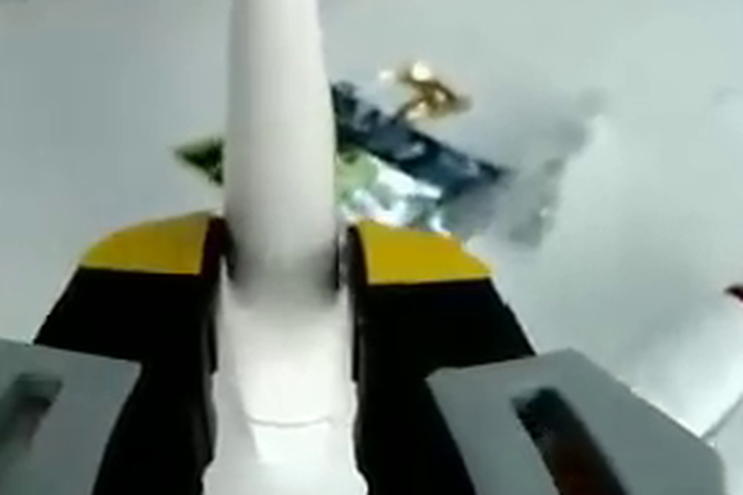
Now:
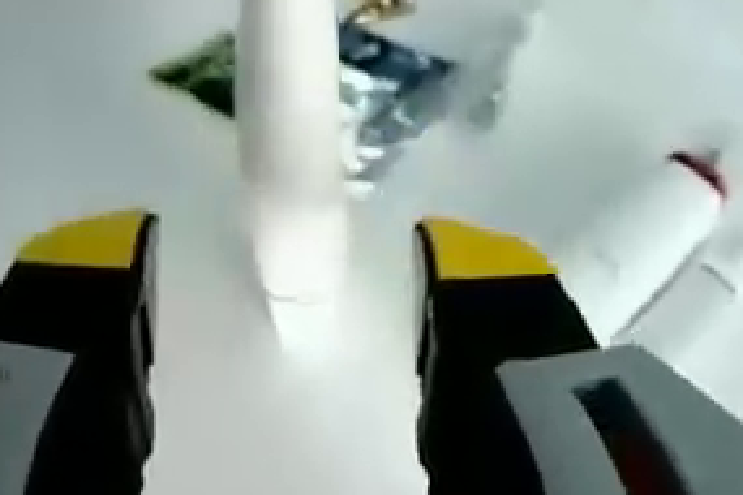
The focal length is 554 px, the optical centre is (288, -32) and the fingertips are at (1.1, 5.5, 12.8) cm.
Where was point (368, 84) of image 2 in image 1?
[409, 188]
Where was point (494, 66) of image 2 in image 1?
[547, 176]
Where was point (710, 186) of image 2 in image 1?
out of view
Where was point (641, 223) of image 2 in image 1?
[690, 362]
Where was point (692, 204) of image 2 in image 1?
out of view
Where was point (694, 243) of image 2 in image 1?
[742, 391]
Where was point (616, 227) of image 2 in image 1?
[666, 363]
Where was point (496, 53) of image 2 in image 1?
[551, 161]
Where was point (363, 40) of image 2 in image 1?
[409, 138]
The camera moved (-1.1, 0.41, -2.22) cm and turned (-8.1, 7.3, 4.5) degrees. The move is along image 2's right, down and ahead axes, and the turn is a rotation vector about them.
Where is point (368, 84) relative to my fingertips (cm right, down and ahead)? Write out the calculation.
In image 1: (409, 188)
Lens distortion: too large to triangulate
Depth ~ 30.6 cm
Right of the camera ~ 4.5 cm
Down from the camera ~ 6.6 cm
From the fingertips = (right, down, depth) - fingertips = (4.5, 6.6, 30.6) - (1.1, 5.5, 12.8) = (3.4, 1.1, 17.8) cm
Would closing now pinch that exact spot? no
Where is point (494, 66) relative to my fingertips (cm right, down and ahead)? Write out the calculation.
In image 1: (547, 176)
Lens distortion: too large to triangulate
Depth ~ 27.3 cm
Right of the camera ~ 10.7 cm
Down from the camera ~ 5.2 cm
From the fingertips = (right, down, depth) - fingertips = (10.7, 5.2, 27.3) - (1.1, 5.5, 12.8) = (9.6, -0.3, 14.5) cm
Would closing now pinch that exact spot? no
